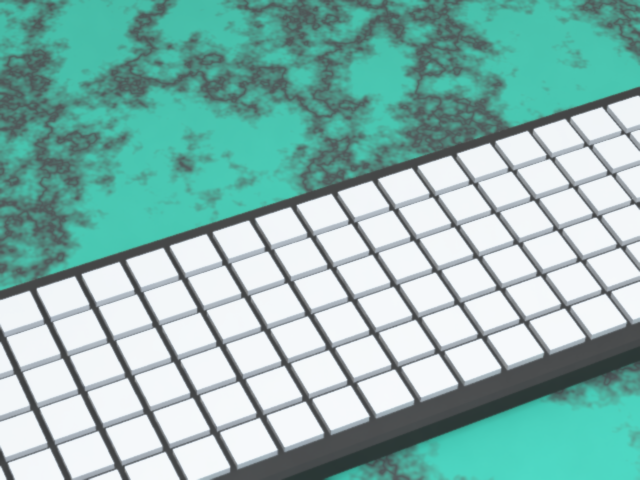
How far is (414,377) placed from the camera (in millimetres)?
698

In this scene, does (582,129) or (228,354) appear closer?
(228,354)

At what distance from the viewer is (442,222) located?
0.755m

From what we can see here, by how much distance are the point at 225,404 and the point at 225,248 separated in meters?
0.080

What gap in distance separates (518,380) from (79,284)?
17.9 cm

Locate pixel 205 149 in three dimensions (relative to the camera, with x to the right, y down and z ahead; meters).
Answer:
(-0.051, -0.040, 0.804)

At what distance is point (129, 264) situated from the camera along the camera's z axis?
28.87 inches

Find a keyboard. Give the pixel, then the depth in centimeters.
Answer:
(337, 315), 71.8 centimeters

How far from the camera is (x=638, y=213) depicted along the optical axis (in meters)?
0.762

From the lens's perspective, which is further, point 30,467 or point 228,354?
point 228,354

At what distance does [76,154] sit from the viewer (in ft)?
2.623

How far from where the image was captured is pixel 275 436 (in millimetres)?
681

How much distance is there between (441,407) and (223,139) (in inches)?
7.18

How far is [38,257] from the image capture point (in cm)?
75.7

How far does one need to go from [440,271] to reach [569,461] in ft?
0.317

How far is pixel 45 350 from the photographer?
2.302ft

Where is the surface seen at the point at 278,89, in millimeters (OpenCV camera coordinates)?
(-19, -69, 833)

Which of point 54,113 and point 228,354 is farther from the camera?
point 54,113
